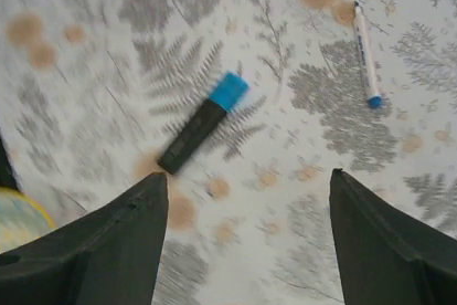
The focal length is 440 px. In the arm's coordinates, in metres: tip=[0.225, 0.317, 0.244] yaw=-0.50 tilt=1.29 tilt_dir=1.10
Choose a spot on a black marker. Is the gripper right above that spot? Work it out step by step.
Black marker: at (232, 87)
Going straight down, the gripper lands at: (285, 259)
Error right in the picture ≈ -0.042 m
Error up in the picture ≈ 0.146 m
Picture right, in the arm's axes = (cos(yaw), sin(yaw)) = (cos(-0.50), sin(-0.50)) = (0.878, -0.479)
Picture up, in the arm's axes = (-sin(yaw), cos(yaw)) = (0.479, 0.878)
Move = error right × picture right + error up × picture up = -0.042 × (0.878, -0.479) + 0.146 × (0.479, 0.878) = (0.033, 0.148) m
Target = tip + move = (0.225, 0.317) + (0.033, 0.148) = (0.258, 0.465) m
Length of the move = √(0.033² + 0.148²) = 0.152 m
Lined up (within 0.02 m)? 0.152 ≥ 0.02, so no
